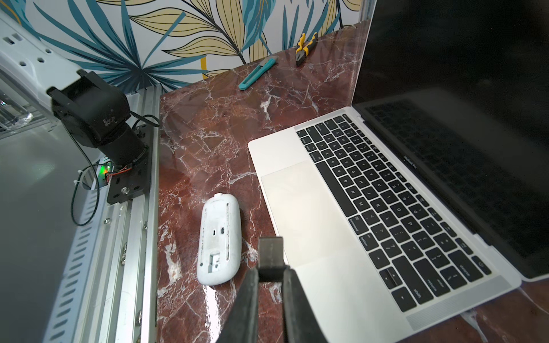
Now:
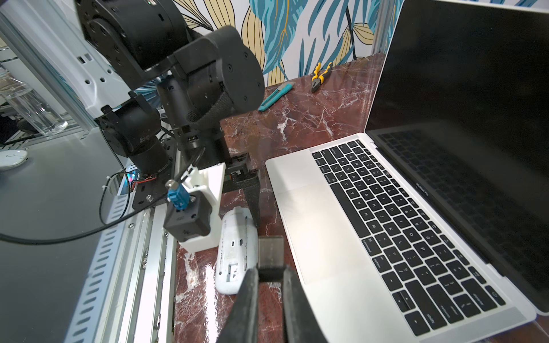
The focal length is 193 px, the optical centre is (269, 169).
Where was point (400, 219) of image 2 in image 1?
[387, 195]
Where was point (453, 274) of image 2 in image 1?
[440, 247]
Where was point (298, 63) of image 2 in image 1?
[281, 35]
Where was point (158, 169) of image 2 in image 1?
[133, 158]
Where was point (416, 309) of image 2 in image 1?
[403, 285]
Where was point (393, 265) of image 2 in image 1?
[380, 242]
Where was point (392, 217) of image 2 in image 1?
[379, 193]
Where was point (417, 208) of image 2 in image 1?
[405, 182]
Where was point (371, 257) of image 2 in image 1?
[358, 236]
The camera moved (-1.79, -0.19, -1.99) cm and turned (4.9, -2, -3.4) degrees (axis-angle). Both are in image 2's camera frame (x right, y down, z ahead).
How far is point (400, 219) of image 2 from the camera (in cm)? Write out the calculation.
In image 1: (387, 195)
Lens distortion: small
With the camera's turn undone = (387, 195) rotated by (-4.9, 2, 3.4) degrees = (396, 220)
Shift in x = 396 - 400 = -4 px, too small to triangulate
Estimated depth ≈ 26.8 cm
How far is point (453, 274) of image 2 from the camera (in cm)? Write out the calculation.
In image 1: (440, 247)
Lens distortion: small, but non-square pixels can throw off triangulation
Estimated depth ≈ 21.8 cm
